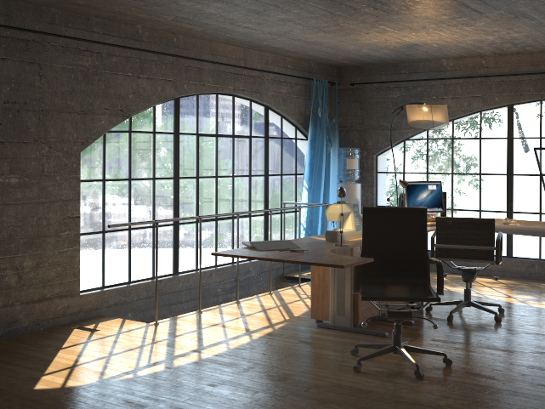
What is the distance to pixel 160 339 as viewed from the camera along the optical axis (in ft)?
18.3

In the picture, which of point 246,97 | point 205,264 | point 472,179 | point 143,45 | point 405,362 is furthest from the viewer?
point 472,179

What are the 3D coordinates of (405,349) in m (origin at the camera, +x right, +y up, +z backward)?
(0.87, -0.94, -4.96)

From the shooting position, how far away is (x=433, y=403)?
4203 millimetres

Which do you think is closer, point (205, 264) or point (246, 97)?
point (246, 97)

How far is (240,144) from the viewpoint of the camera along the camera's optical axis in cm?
3999

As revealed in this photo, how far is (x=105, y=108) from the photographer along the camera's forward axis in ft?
20.7

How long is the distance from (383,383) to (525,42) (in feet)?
14.6

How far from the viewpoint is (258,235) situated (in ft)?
127

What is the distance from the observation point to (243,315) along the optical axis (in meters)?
6.44

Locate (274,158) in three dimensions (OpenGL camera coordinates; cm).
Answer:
(9, 247, -4014)

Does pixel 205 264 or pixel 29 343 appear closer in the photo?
pixel 29 343

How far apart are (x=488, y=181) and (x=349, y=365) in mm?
19163

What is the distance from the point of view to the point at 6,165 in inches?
218

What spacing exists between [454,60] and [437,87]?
1.20 feet

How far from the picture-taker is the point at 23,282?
5.71 metres

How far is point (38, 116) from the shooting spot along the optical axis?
575 centimetres

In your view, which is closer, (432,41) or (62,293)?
(62,293)

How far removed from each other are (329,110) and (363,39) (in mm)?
2210

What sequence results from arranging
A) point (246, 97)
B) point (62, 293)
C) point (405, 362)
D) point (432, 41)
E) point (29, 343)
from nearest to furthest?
point (405, 362)
point (29, 343)
point (62, 293)
point (432, 41)
point (246, 97)

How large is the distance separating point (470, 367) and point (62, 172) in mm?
3396

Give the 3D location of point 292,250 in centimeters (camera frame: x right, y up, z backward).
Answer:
(13, -30, -490)

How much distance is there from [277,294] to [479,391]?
3.23 m
